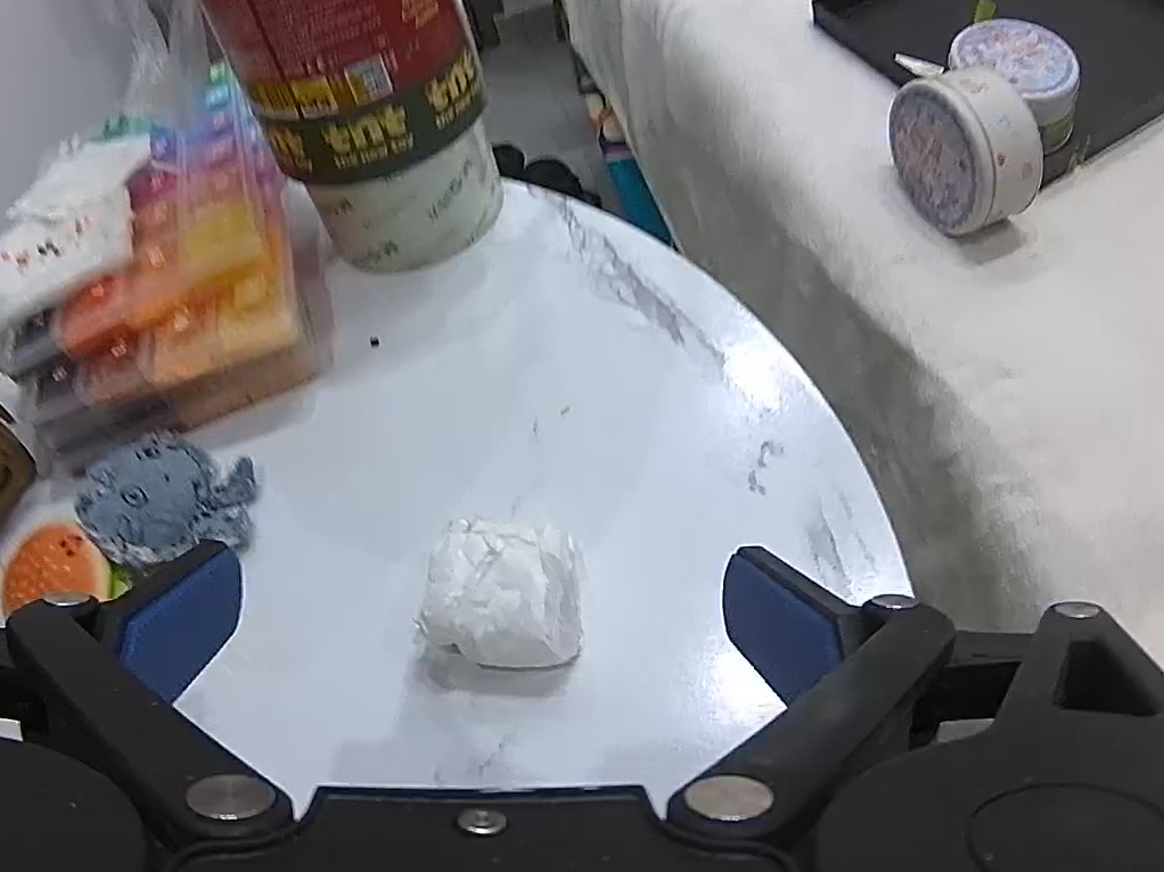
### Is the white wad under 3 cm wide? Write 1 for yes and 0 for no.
0

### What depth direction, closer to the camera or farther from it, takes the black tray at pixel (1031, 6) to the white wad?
closer

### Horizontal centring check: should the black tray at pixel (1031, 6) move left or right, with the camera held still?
left

